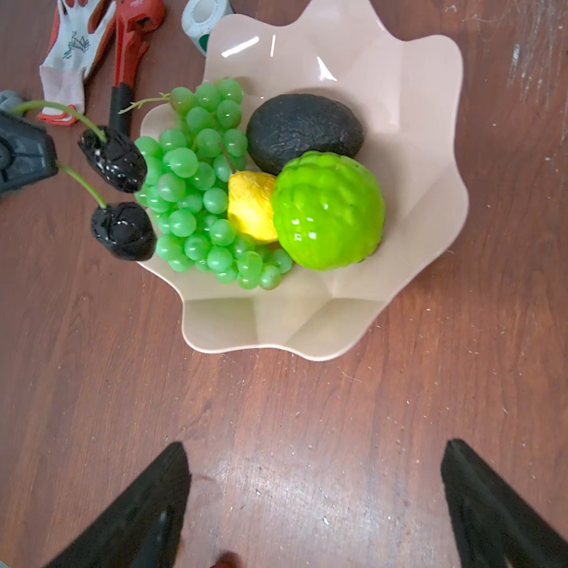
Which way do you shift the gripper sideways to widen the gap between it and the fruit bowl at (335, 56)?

left

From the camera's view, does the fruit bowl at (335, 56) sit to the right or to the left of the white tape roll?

right

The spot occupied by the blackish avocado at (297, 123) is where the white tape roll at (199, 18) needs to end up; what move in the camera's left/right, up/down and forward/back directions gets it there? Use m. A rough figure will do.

0.10 to the right; 0.14 down; 0.10 back

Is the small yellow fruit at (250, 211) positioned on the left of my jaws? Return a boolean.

true

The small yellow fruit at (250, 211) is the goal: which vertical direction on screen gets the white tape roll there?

down

